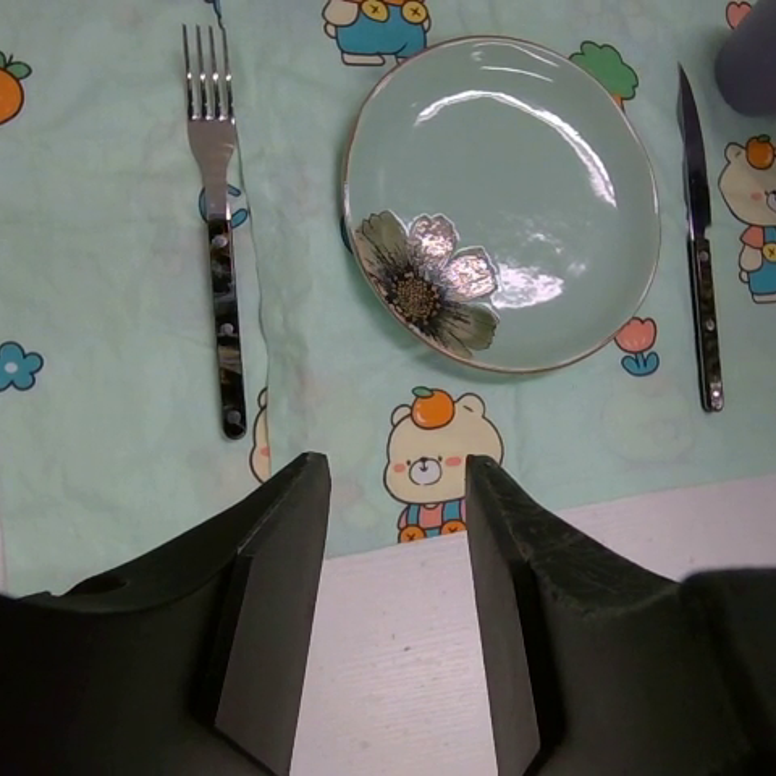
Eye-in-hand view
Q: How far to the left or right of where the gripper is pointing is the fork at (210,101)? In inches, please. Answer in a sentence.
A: I need to move sideways to line up with the fork at (210,101), and the move is 4.1 inches left.
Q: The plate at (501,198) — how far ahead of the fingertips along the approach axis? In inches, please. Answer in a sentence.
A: The approach-axis offset between the TCP and the plate at (501,198) is 9.9 inches.
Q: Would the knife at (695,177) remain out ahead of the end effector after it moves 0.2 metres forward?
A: Yes.
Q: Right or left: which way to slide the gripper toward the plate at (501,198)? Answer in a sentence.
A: Relative to the end effector, the plate at (501,198) falls on the right.
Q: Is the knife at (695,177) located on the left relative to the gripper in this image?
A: No.
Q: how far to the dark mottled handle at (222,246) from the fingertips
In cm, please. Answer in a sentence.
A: The gap from the gripper tips to the dark mottled handle at (222,246) is around 22.9 centimetres.
